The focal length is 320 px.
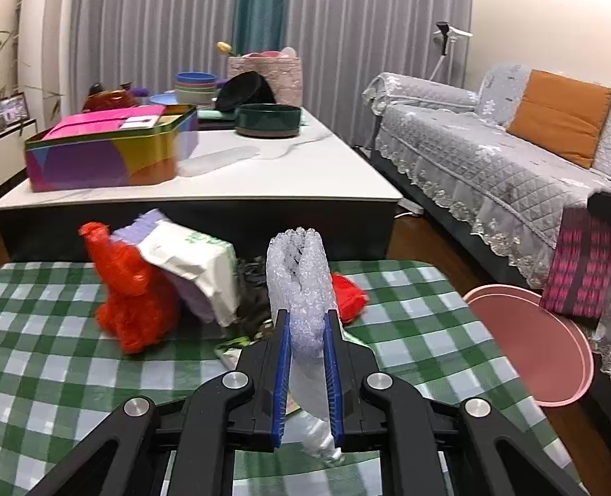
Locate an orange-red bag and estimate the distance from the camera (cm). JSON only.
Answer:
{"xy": [129, 294], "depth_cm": 25.0}

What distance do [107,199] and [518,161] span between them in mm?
963

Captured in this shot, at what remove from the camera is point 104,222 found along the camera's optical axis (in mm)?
345

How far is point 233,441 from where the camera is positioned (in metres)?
0.063

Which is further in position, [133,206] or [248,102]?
[248,102]

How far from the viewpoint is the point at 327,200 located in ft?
1.249

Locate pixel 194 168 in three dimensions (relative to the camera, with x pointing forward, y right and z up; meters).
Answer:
(0.405, -0.150, 0.107)

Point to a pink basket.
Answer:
[264, 73]

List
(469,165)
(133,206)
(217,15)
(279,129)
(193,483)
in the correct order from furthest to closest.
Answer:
(217,15) > (469,165) > (279,129) > (133,206) > (193,483)

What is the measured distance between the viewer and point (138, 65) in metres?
1.672

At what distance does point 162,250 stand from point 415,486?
25.1cm

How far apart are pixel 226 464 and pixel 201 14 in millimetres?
2273

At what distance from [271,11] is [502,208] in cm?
180.9

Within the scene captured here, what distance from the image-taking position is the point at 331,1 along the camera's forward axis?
1.680 m

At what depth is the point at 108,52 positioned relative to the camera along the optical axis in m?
1.556

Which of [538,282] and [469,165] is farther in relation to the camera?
[469,165]

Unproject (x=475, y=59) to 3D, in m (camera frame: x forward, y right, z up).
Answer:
(1.827, 1.261, 1.388)

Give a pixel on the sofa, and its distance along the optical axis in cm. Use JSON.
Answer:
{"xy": [542, 180], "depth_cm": 64.8}

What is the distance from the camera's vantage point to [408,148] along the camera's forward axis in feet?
4.476

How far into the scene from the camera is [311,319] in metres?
0.121

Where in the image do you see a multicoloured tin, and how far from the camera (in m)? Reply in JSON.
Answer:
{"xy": [110, 155], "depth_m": 0.337}

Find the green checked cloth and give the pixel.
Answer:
(22, 368)

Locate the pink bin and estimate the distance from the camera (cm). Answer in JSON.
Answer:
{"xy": [542, 358], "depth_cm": 42.9}
